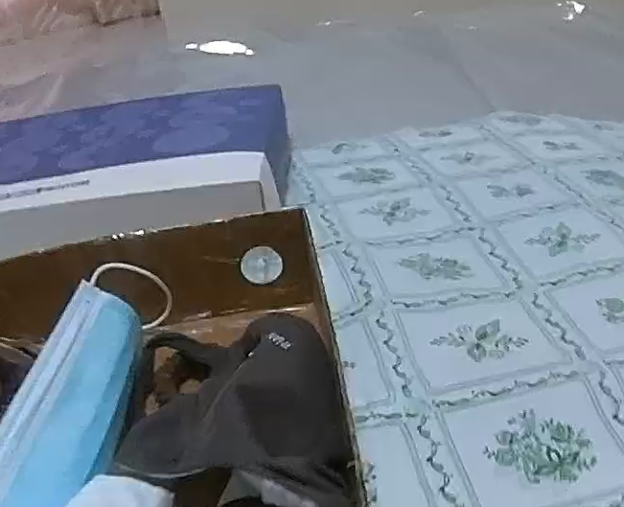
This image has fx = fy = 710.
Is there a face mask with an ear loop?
Yes, a face mask with an ear loop is sticking out of the open box.

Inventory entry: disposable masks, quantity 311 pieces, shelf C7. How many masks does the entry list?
The entry lists 311 pieces.

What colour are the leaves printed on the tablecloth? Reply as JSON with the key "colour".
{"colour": "green"}

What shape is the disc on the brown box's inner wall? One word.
Round

How far back is the point at [617, 163] relative to the point at [424, 273], as seen by the camera?
151 mm

Who's farther from the camera here, the floral sheet seen at [621, 391] or the point at [424, 114]?
the point at [424, 114]

